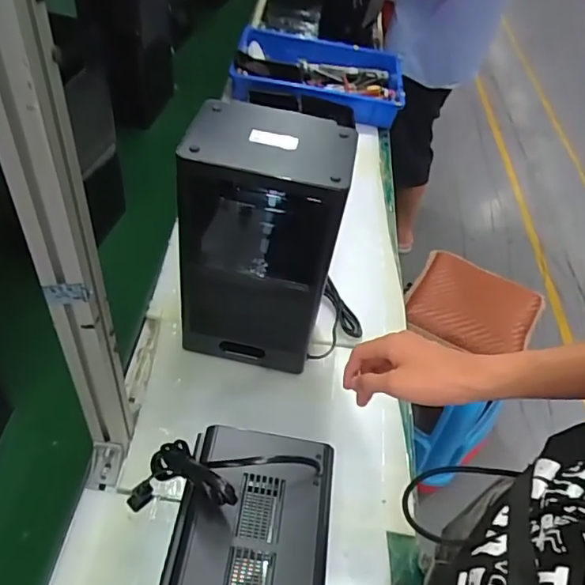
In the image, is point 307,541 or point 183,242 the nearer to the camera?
point 307,541

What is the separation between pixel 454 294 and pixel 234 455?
2.934 feet

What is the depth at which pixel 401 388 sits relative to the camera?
1.629ft

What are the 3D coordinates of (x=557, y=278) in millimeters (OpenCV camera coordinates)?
(1105, -58, 2220)

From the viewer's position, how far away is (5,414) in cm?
71.2

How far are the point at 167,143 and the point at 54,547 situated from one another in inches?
36.16

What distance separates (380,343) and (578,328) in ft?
6.225

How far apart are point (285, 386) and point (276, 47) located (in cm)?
108.0

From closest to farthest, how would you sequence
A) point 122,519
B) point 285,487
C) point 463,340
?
1. point 285,487
2. point 122,519
3. point 463,340

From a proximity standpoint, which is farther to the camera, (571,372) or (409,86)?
(409,86)

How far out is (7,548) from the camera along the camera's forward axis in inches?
24.49

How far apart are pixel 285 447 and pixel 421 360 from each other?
0.162m

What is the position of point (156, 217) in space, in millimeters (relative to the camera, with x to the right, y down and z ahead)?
(-321, -177, 1263)

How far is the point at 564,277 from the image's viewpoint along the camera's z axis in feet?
7.334

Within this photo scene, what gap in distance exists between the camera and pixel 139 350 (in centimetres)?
83.6

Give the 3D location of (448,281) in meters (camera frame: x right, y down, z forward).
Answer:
(0.385, -0.028, 1.315)

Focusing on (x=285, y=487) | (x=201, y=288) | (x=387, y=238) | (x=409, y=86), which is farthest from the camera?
(x=409, y=86)

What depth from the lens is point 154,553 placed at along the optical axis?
2.031 feet

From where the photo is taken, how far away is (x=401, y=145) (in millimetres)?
1825

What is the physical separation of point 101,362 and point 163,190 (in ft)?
2.535

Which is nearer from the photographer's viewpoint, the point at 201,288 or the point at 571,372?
the point at 571,372

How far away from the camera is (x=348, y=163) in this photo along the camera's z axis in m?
0.592

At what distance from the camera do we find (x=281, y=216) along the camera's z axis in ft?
2.015
